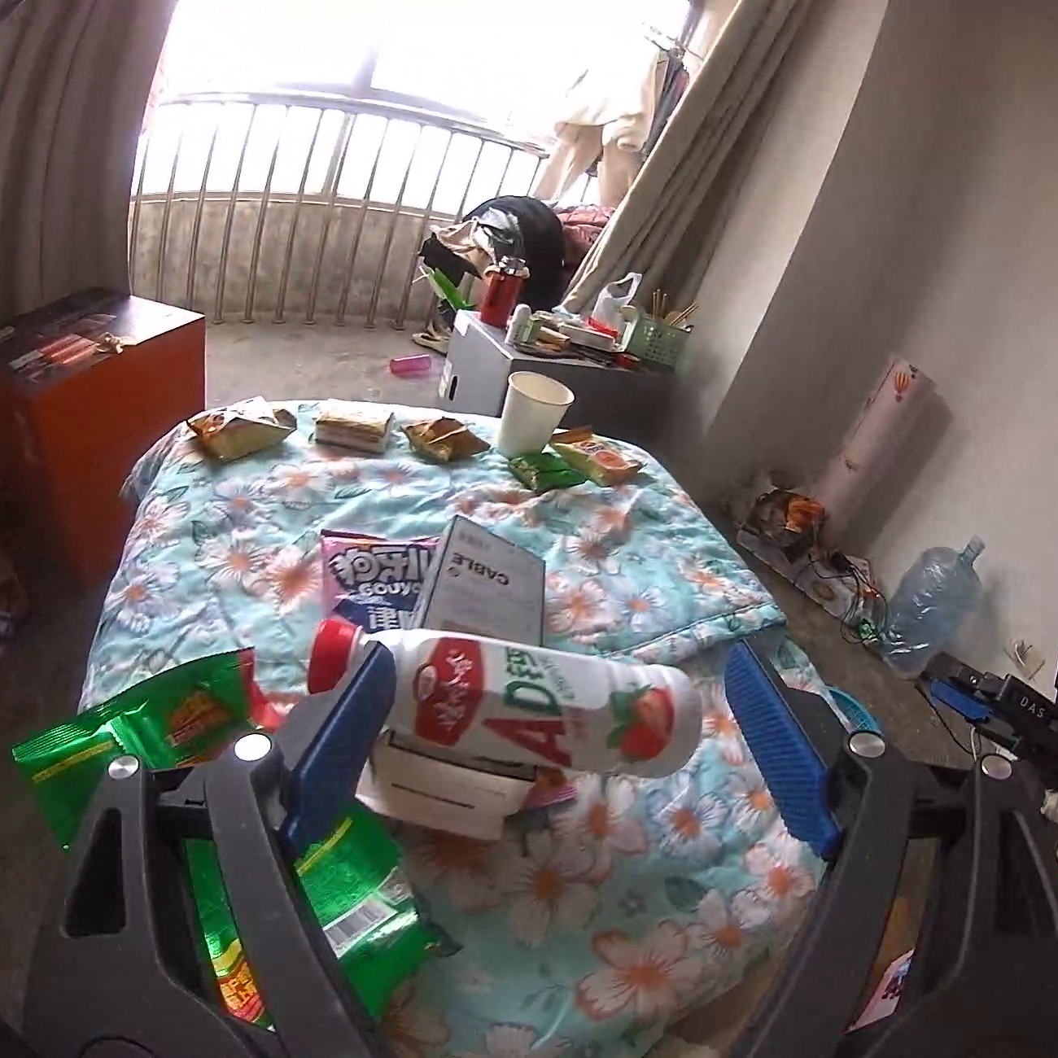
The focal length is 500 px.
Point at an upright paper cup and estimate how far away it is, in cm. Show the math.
Pixel: (531, 412)
Edges: (502, 411), (559, 423)
Apparent size = √((559 − 502)² + (423 − 411)²) = 58 px
Actual size ≈ 6.3 cm
Depth = focal length × actual size ÷ apparent size = 500 × 6.3 ÷ 58 = 54.3 cm
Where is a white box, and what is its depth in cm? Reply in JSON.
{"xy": [442, 794], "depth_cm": 23.0}
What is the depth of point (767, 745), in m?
0.091
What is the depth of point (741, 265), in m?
1.323
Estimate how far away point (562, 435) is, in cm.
60.7
